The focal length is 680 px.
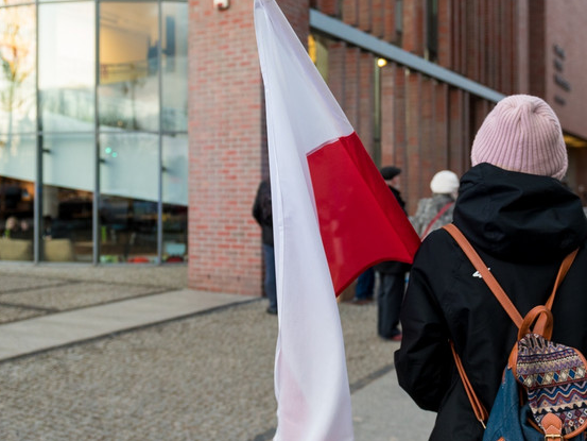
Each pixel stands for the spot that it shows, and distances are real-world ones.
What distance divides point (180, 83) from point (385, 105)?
386 cm

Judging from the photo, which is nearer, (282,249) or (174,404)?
(282,249)

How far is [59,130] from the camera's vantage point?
1285 cm

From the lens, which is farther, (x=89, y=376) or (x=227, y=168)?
(x=227, y=168)

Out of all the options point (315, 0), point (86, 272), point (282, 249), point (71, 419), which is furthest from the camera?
point (86, 272)

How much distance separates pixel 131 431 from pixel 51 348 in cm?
244

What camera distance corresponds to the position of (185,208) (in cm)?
1285

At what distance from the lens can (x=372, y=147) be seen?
471 inches

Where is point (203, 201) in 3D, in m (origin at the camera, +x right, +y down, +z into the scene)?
(-1.30, -0.28, 9.92)

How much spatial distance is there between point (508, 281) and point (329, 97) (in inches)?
42.7

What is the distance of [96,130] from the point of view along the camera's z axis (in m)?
12.7

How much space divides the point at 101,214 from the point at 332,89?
516 cm

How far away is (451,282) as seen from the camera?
1.83 m

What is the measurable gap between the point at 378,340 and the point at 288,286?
5255mm

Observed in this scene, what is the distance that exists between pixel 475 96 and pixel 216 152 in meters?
9.96

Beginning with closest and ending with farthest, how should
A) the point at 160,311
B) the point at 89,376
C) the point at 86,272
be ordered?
the point at 89,376 < the point at 160,311 < the point at 86,272

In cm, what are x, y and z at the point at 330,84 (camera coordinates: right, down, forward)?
(59, -215, 1066)

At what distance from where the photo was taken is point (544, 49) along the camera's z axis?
78.2ft

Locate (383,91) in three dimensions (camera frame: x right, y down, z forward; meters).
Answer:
(1.67, -2.37, 12.41)

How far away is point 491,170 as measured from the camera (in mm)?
1853

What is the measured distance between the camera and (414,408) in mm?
5015

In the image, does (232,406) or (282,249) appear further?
(232,406)

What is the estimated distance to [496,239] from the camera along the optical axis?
1.75 m
